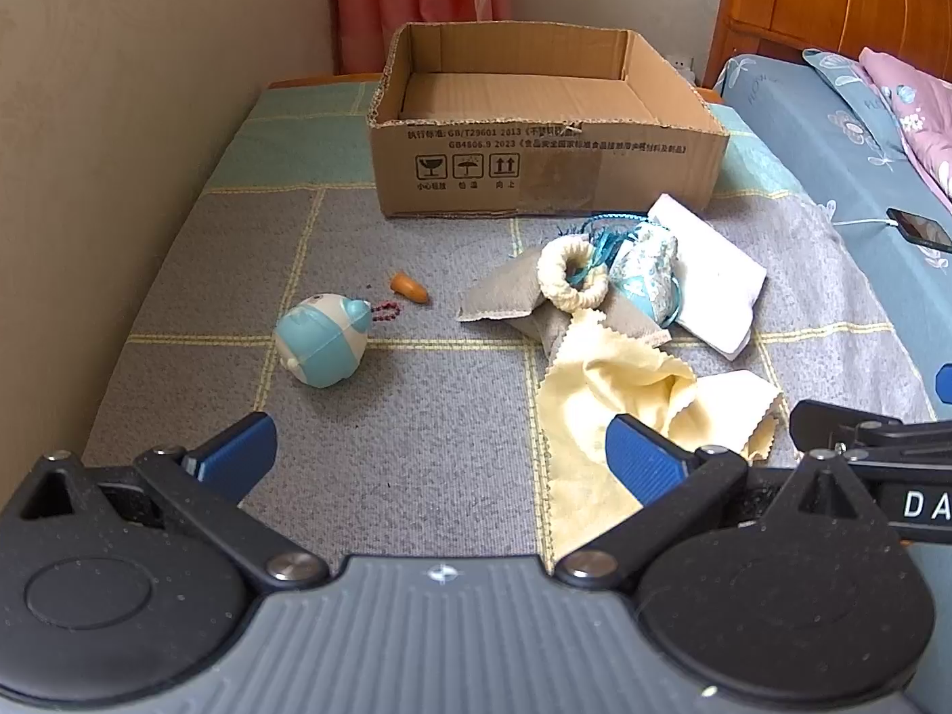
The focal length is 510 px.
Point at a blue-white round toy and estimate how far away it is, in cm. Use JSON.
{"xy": [321, 336], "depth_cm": 23.5}
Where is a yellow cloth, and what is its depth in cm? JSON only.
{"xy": [603, 373], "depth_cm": 22.4}
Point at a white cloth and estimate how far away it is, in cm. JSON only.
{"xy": [720, 281], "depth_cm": 27.2}
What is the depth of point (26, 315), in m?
0.21
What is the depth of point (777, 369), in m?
0.26
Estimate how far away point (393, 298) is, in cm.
30.4
